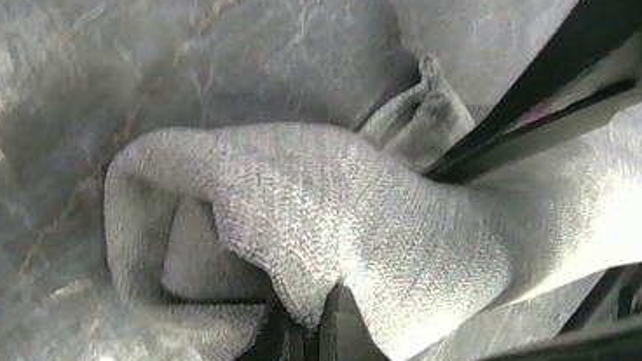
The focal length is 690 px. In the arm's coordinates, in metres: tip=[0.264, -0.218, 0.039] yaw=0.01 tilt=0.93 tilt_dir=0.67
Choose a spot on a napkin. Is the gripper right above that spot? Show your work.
Napkin: at (348, 218)
Going straight down, the gripper lands at: (214, 259)
Offset right in the picture ≈ 0.011 m
Offset up in the picture ≈ 0.017 m
Picture right, in the arm's axes = (cos(yaw), sin(yaw)) = (cos(0.01), sin(0.01)) = (1.000, 0.010)
Picture up, in the arm's axes = (-sin(yaw), cos(yaw)) = (-0.010, 1.000)
Move = offset right * picture right + offset up * picture up = 0.011 * (1.000, 0.010) + 0.017 * (-0.010, 1.000) = (0.011, 0.017) m
Target = tip + move = (0.264, -0.218) + (0.011, 0.017) = (0.275, -0.201) m
Distance to move = sqrt(0.011^2 + 0.017^2) = 0.02025 m
Lined up (within 0.02 m)? 0.02025 >= 0.02, so no
